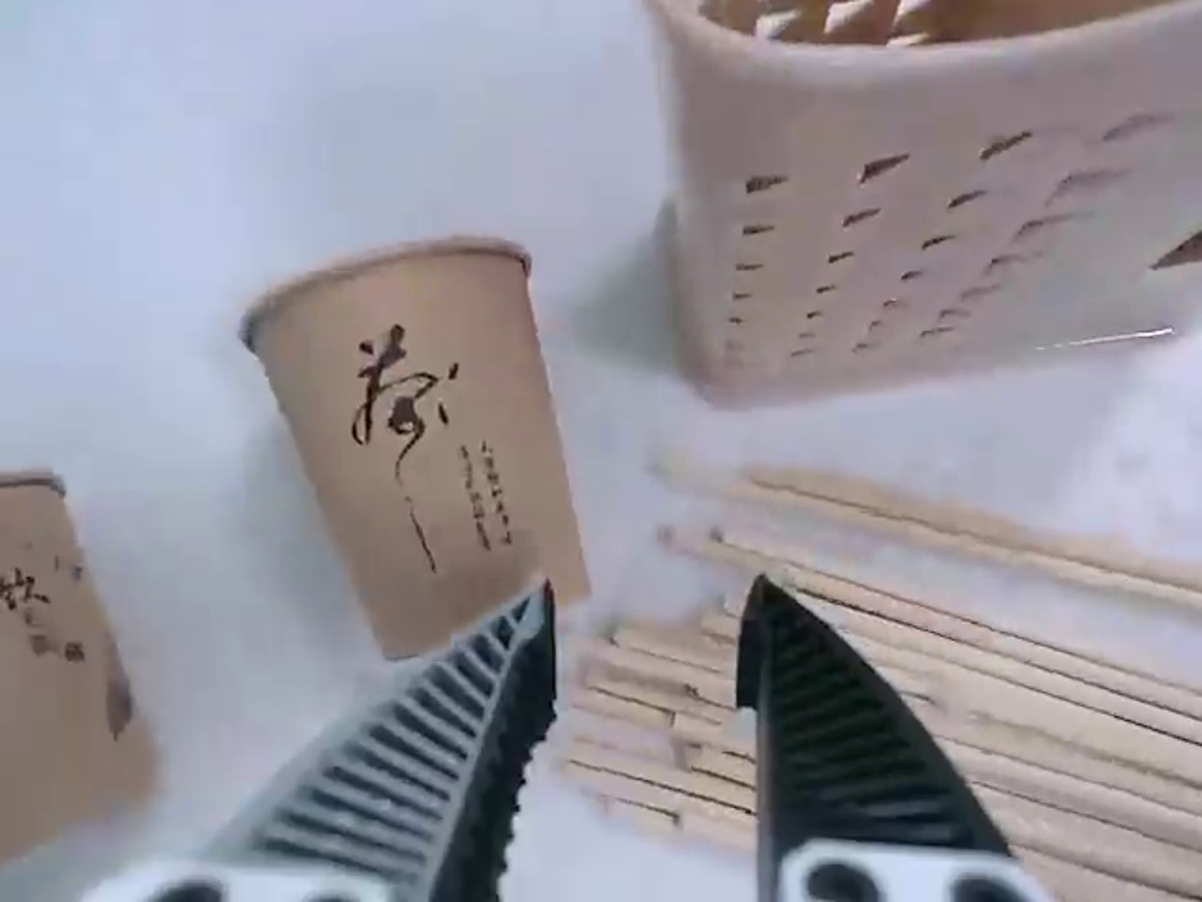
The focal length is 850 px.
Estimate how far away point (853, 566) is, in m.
0.231
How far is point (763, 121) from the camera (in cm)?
10.1
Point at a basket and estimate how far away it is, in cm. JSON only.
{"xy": [941, 186], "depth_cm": 12.3}
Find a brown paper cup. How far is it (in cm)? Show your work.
Location: (402, 361)
Endpoints: (312, 482), (550, 399)
Apparent size = √((550 − 312)² + (482 − 399)²) = 252 px
Physical size ≈ 5.7 cm
Depth = focal length × physical size / apparent size = 850 × 5.7 / 252 = 19.2 cm
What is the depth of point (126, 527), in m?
0.257
